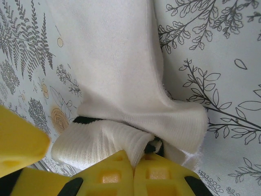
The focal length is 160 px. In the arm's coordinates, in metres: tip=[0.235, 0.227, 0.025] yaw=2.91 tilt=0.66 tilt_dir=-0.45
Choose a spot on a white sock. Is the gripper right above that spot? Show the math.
White sock: at (118, 73)
Going straight down, the gripper lands at: (149, 144)
Gap right in the image ≈ -0.016 m
Gap up in the image ≈ 0.048 m
Image right, in the arm's axes = (cos(yaw), sin(yaw)) = (cos(2.91), sin(2.91)) = (-0.973, 0.230)
Image up, in the arm's axes = (-sin(yaw), cos(yaw)) = (-0.230, -0.973)
Move = gap right × image right + gap up × image up = -0.016 × (-0.973, 0.230) + 0.048 × (-0.230, -0.973) = (0.005, -0.050) m
Target = tip + move = (0.235, 0.227) + (0.005, -0.050) = (0.240, 0.177) m
Distance to move = √(0.005² + (-0.050)²) = 0.050 m
Lined up (within 0.02 m)? 0.050 ≥ 0.02, so no
